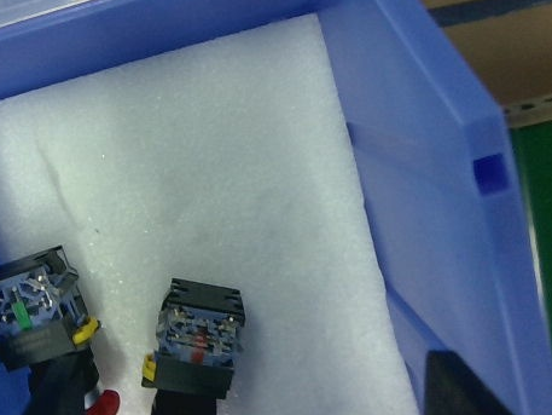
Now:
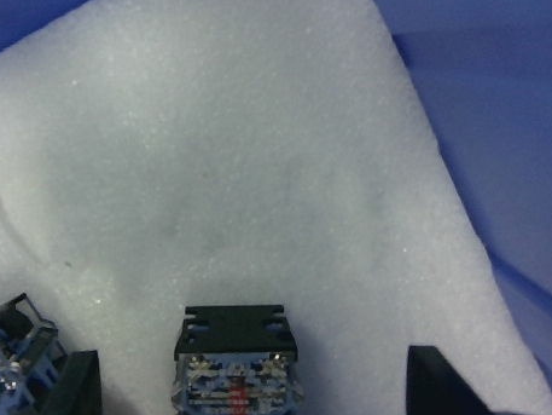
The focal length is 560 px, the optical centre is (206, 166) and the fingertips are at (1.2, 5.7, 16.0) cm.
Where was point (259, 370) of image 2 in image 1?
[218, 325]
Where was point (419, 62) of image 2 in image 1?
[359, 144]
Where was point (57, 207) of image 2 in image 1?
[97, 189]
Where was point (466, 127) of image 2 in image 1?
[380, 194]
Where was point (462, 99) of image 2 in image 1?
[379, 175]
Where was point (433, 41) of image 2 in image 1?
[368, 134]
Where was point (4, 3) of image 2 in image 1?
[101, 49]
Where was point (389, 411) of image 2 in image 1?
[299, 384]
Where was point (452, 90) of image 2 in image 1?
[376, 167]
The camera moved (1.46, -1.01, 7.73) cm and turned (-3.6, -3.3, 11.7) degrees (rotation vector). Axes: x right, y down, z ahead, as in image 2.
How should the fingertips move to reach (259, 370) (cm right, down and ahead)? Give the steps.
Same point in image 1: (218, 325)
Lens distortion: small
Corrected for the turn = (218, 325) rotated by (3.6, 3.3, -11.7) degrees = (278, 280)
Parallax in y = 280 - 370 = -90 px
Pixels from centre = 280 - 166 = 114 px
Depth = (focal length * move down - pixels from centre * move ahead) / parallax = (560 * (-1.01) - 114 * 7.73) / (-90) = (-565.6 - 881.22) / (-90) = -1446.82 / (-90) = 16.1 cm
Right of the camera = (x - centre x) * depth / focal length = (259 - 206) * 16.1 / 560 = 1.5 cm
Down from the camera = (y - centre y) * depth / focal length = (370 - 166) * 16.1 / 560 = 5.9 cm
Offset = (right, down, depth) - fingertips = (1.5, 5.9, 16.1) - (1.2, 5.7, 16.0) = (0.3, 0.2, 0.1) cm
Would closing now pinch that exact spot? yes
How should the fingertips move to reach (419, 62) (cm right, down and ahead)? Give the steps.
Same point in image 1: (359, 144)
Lens distortion: small
Corrected for the turn = (359, 144) rotated by (3.6, 3.3, -11.7) degrees = (384, 73)
Parallax in x = 384 - 419 = -35 px
Pixels from centre = 384 - 206 = 178 px
Depth = (focal length * move right - pixels from centre * move ahead) / parallax = (560 * 1.46 - 178 * 7.73) / (-35) = (817.6 - 1375.94) / (-35) = -558.34 / (-35) = 16.0 cm
Right of the camera = (x - centre x) * depth / focal length = (419 - 206) * 16.0 / 560 = 6.1 cm
Down from the camera = (y - centre y) * depth / focal length = (62 - 166) * 16.0 / 560 = -3.0 cm
Offset = (right, down, depth) - fingertips = (6.1, -3.0, 16.0) - (1.2, 5.7, 16.0) = (4.9, -8.7, 0.0) cm
Would closing now pinch that exact spot? no
